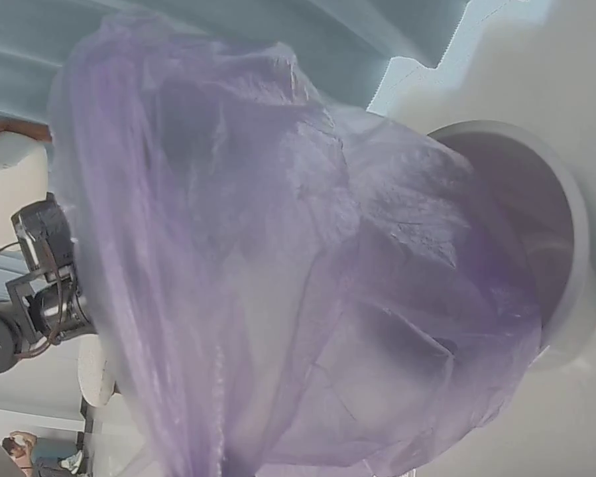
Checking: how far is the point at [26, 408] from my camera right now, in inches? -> Around 102.5 in.
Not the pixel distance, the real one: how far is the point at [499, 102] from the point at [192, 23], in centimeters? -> Roughly 50.3 cm.
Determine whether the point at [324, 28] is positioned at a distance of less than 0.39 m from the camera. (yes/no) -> No.
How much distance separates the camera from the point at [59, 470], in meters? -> 2.273 m from the camera.
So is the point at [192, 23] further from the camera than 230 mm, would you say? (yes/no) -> Yes.
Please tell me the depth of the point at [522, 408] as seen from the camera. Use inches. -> Maybe 14.6 in.
